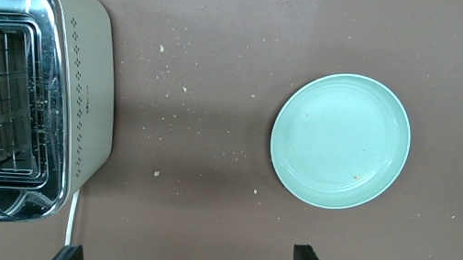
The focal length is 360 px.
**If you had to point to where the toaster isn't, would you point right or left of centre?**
right

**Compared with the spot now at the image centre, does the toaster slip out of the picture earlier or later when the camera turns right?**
earlier

